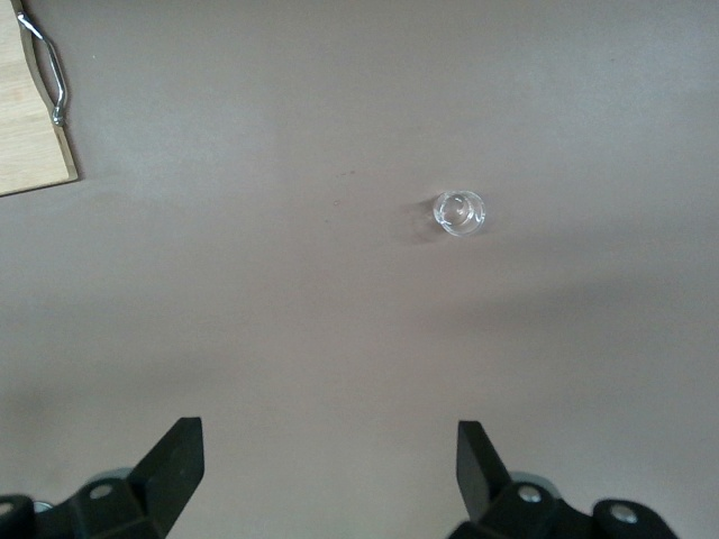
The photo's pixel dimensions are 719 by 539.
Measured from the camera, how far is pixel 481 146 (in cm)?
49.9

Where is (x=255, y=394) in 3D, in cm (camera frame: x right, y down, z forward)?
(-14.0, 16.2, 56.9)

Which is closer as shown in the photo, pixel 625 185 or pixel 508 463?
pixel 625 185

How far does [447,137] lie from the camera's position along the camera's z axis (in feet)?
1.632

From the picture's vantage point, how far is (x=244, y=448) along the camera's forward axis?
586 mm

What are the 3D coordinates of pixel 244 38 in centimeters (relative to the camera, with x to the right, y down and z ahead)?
(-13.0, -25.7, 47.6)

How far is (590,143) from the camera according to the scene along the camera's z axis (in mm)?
498

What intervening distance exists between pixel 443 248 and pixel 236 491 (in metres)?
0.437

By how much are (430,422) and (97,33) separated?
61.1 centimetres

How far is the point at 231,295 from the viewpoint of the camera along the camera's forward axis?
1.771 feet

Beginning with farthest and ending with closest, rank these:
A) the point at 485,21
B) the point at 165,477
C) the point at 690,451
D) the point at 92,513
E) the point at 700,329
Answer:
the point at 690,451, the point at 700,329, the point at 485,21, the point at 165,477, the point at 92,513

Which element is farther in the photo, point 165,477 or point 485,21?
point 485,21

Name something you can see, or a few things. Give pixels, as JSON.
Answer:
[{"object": "small clear glass", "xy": [461, 215]}]

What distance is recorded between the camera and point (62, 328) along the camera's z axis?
55.0 centimetres

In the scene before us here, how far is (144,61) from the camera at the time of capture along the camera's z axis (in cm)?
48.2

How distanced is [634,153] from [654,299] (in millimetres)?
183

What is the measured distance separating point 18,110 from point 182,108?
0.581ft

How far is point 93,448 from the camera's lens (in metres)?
0.588
